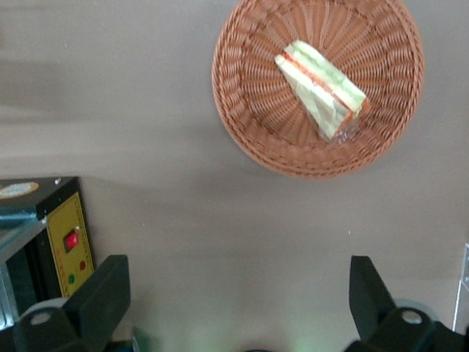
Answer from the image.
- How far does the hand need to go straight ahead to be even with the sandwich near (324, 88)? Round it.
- approximately 13 in
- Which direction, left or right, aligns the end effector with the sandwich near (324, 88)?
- right
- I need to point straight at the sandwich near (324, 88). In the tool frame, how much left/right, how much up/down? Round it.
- right: 3 in / up: 3 in
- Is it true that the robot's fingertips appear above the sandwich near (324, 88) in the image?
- no
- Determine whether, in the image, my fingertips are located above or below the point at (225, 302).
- above
